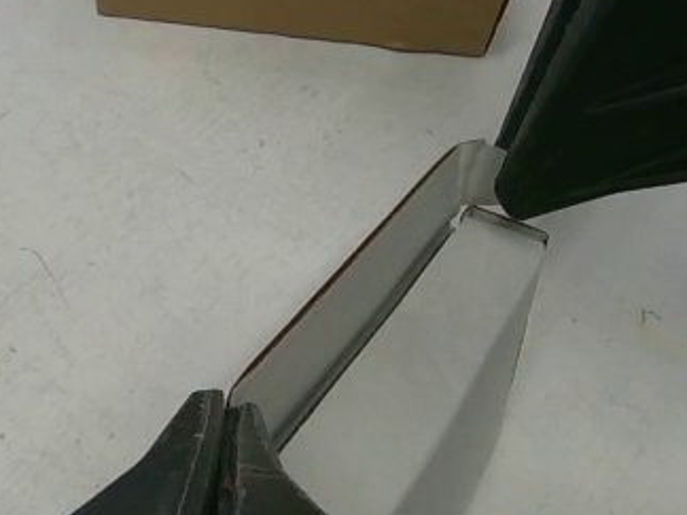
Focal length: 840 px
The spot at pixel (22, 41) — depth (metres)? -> ~0.364 metres
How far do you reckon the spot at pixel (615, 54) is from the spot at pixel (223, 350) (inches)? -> ~6.4 inches
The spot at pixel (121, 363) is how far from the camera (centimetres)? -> ~28.8 centimetres
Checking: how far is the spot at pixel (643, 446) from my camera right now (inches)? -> ~11.8 inches
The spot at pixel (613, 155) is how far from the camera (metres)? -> ~0.217 metres
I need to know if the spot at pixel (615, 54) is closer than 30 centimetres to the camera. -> Yep
